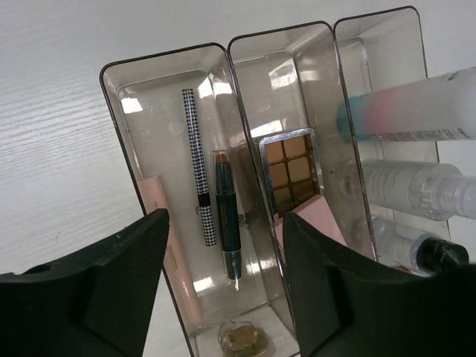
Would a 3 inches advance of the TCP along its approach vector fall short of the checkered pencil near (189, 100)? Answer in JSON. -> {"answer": true}
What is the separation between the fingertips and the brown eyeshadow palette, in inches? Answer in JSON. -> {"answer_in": 4.5}
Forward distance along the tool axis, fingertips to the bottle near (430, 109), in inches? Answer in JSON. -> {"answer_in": 2.8}
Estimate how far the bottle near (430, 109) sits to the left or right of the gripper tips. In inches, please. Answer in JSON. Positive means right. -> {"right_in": 5.1}
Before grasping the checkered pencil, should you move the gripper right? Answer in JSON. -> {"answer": false}
